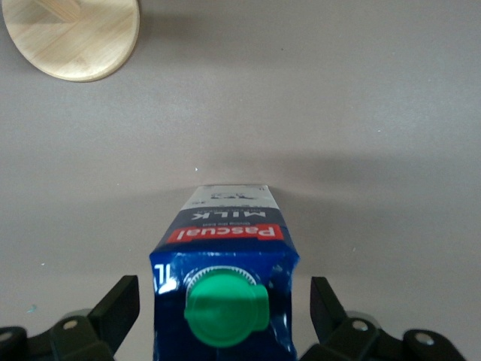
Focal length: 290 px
the green cap breadth (metres): 0.03
viewer distance to the green cap (metres): 0.12
